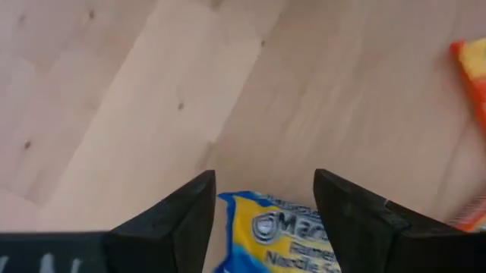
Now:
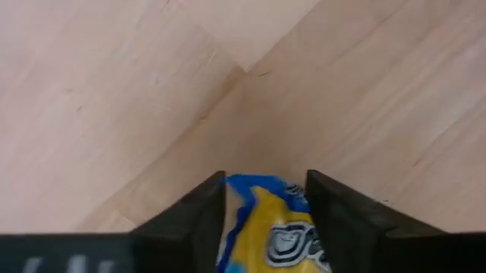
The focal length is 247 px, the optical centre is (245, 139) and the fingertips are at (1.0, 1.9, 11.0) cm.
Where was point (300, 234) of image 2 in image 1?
[272, 219]
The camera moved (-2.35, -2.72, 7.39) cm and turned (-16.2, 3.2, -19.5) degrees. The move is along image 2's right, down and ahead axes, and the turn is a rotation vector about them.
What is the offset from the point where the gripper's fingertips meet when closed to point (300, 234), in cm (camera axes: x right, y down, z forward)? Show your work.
Same point in image 1: (272, 219)
Lens distortion: small
Corrected for the turn = (272, 219) rotated by (16.2, -3.2, 19.5) degrees = (242, 150)
Disparity in y = 150 − 234 = -84 px
Pixels from centre = 150 − 139 = 11 px
Depth = (focal length × move down − pixels from centre × move ahead) ÷ disparity = (247 × (-2.72) − 11 × 7.39) ÷ (-84) = (-671.84 − 81.29) ÷ (-84) = -753.13 ÷ (-84) = 9.0 cm
Right of the camera = (x − centre x) × depth ÷ focal length = (300 − 245) × 9.0 ÷ 247 = 2.0 cm
Down from the camera = (y − centre y) × depth ÷ focal length = (234 − 139) × 9.0 ÷ 247 = 3.5 cm
Offset = (right, down, depth) − fingertips = (2.0, 3.5, 9.0) − (1.0, 1.9, 11.0) = (1.0, 1.6, -2.0) cm
Would closing now pinch that exact spot? yes
